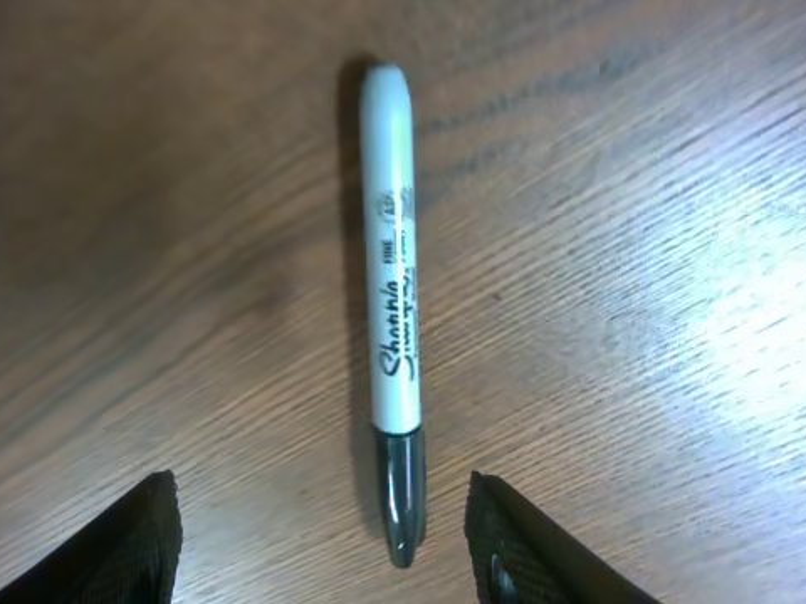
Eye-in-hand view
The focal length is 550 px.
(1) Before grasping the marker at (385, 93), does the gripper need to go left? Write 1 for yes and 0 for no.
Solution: 0
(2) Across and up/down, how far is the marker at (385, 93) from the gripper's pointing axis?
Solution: right 0.01 m / up 0.06 m
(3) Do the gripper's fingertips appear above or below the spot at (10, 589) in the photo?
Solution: above
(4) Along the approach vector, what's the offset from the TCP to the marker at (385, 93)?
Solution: 0.05 m
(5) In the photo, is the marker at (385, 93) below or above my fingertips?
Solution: above
